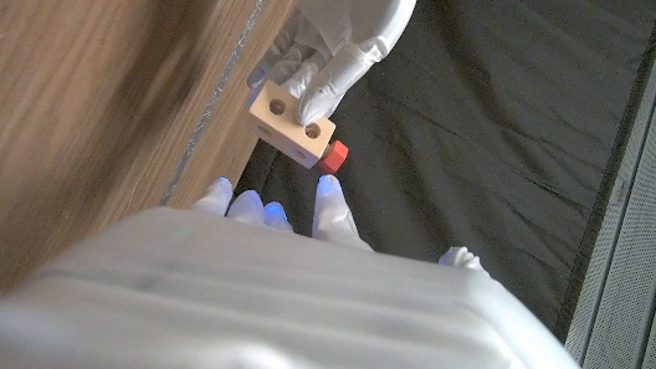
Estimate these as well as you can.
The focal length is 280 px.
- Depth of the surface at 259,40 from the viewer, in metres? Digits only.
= 0.433
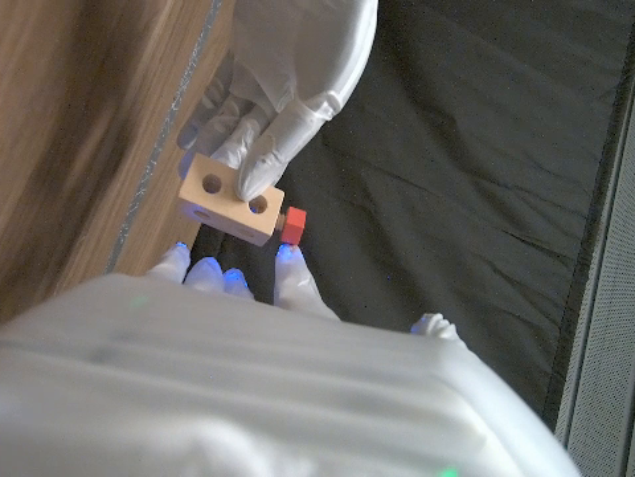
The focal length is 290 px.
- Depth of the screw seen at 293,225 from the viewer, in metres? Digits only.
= 0.161
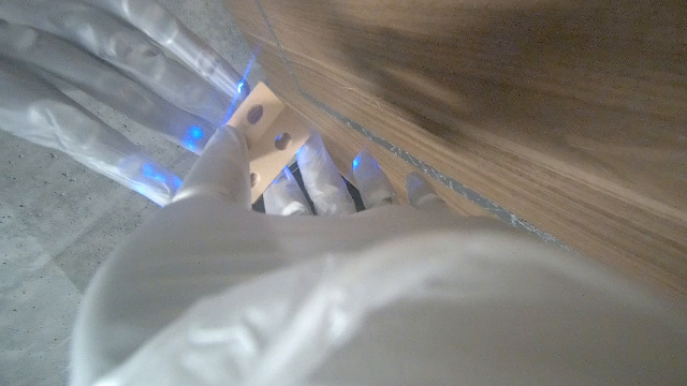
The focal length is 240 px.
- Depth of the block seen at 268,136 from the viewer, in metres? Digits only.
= 0.118
